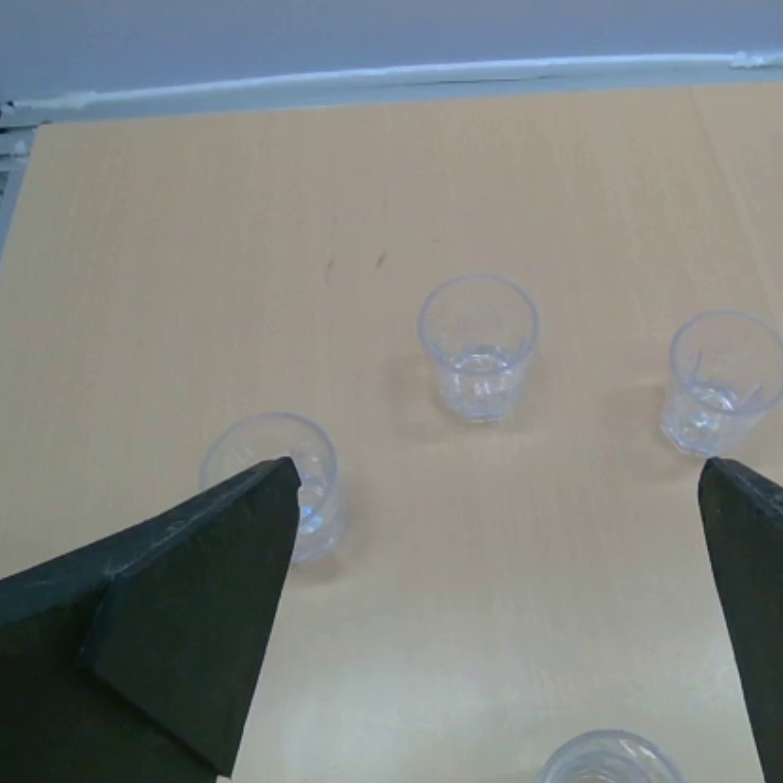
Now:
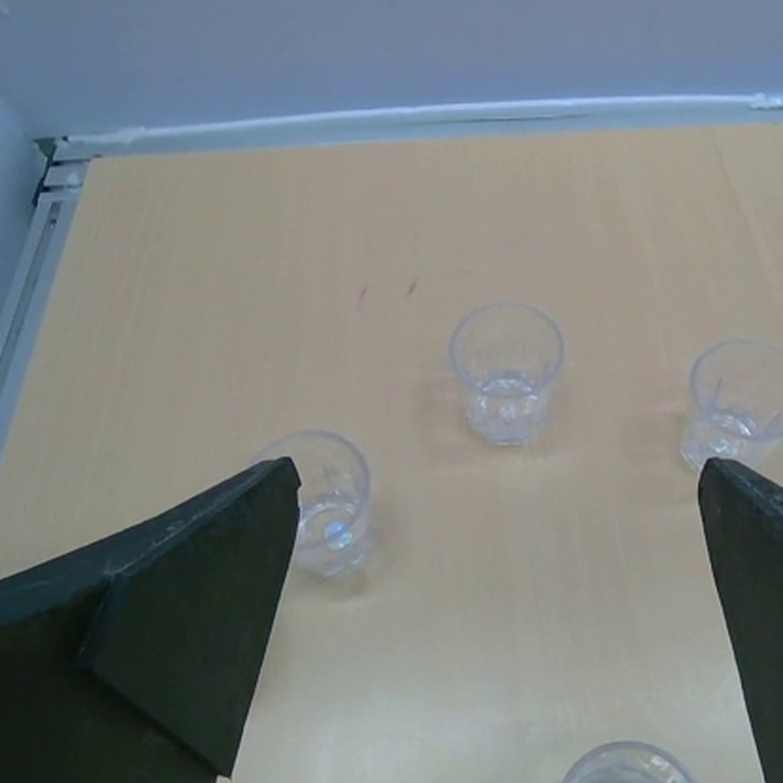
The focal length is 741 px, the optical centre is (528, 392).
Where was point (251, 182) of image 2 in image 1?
[210, 149]
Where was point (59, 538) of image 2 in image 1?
[14, 528]
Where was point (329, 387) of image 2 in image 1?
[295, 365]
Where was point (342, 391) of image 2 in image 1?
[309, 369]
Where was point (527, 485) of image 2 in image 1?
[503, 464]
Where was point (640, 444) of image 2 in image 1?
[619, 419]
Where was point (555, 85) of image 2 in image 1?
[528, 44]
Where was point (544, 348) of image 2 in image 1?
[518, 321]
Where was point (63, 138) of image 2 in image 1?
[8, 103]
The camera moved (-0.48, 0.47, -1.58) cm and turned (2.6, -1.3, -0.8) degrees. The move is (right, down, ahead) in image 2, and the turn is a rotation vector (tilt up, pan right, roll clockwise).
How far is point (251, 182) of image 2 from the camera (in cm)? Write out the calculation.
In image 1: (210, 149)
Lens distortion: small
Corrected for the turn = (210, 149) rotated by (-2.6, 1.3, 0.8) degrees = (237, 184)
Disparity in x = 237 - 251 = -14 px
Pixels from centre = 237 - 528 = -291 px
Depth = (focal length * move right - pixels from centre * move ahead) / disparity = (741 * (-0.48) - (-291) * (-1.58)) / (-14) = (-355.68 - 459.78) / (-14) = -815.46 / (-14) = 58.2 cm
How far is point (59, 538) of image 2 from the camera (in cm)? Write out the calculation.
In image 1: (14, 528)
Lens distortion: small
Corrected for the turn = (14, 528) rotated by (-2.6, 1.3, 0.8) degrees = (32, 554)
Disparity in x = 32 - 59 = -27 px
Pixels from centre = 32 - 528 = -496 px
Depth = (focal length * move right - pixels from centre * move ahead) / disparity = (741 * (-0.48) - (-496) * (-1.58)) / (-27) = (-355.68 - 783.68) / (-27) = -1139.36 / (-27) = 42.2 cm
